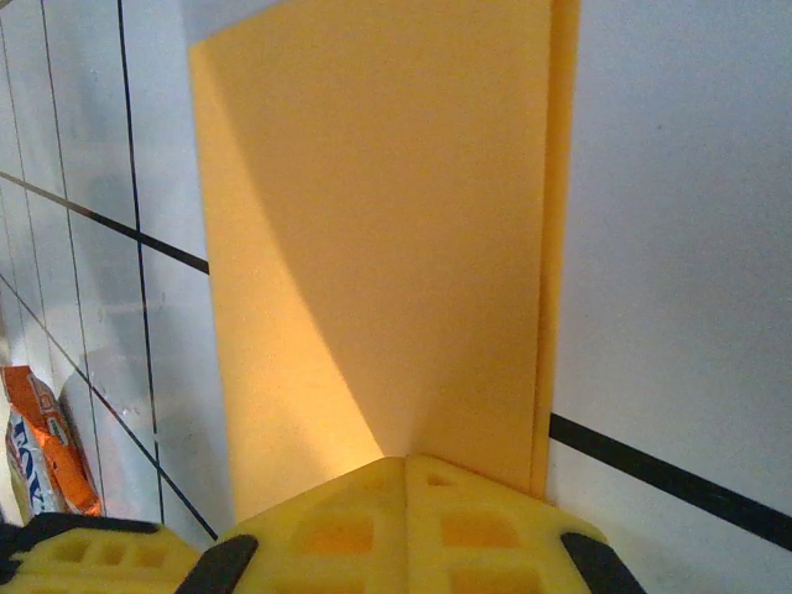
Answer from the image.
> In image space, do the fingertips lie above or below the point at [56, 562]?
above
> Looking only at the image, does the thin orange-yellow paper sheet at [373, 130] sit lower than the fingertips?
no
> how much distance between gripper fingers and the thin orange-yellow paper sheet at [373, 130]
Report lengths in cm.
6.5 centimetres
